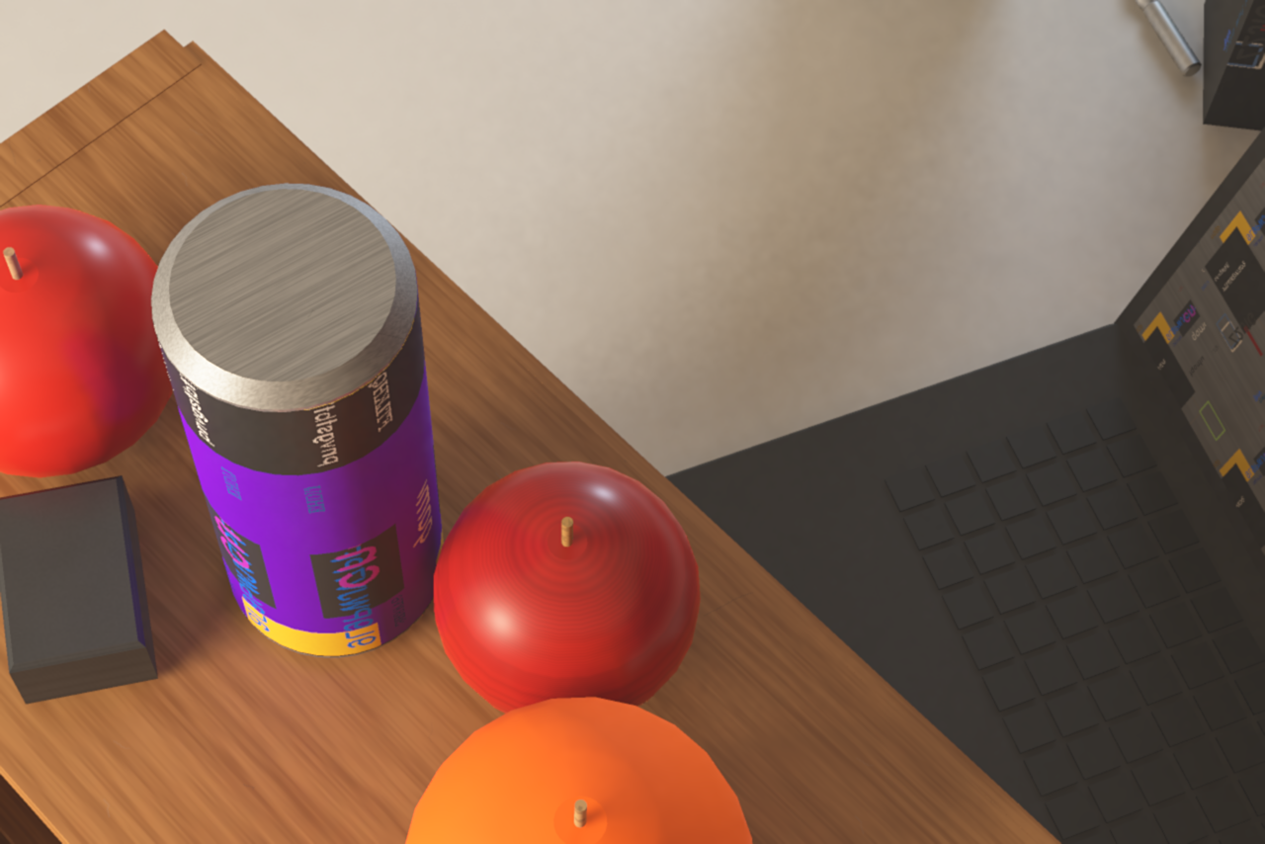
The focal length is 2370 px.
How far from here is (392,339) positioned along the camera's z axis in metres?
0.468

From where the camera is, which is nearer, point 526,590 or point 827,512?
point 526,590

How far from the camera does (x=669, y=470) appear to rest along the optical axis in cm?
100.7

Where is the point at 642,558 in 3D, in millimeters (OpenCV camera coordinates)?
(2, 31, 533)

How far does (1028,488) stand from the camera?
0.994m

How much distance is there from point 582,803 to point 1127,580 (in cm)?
54.2

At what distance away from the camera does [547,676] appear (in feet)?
1.737

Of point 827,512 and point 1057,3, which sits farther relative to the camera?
point 1057,3

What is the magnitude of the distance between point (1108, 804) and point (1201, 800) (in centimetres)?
3.7

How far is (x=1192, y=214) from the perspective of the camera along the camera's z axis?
107.6cm

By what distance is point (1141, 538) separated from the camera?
984mm

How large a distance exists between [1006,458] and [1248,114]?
8.64 inches

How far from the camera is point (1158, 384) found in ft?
3.333

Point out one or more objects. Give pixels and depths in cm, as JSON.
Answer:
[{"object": "block", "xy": [73, 591], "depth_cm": 55.9}]

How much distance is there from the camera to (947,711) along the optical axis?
0.946m

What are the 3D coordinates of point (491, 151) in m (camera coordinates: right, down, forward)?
(-0.064, -0.124, 1.082)

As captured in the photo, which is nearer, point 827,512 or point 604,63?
point 827,512

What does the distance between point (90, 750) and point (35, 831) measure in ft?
0.598
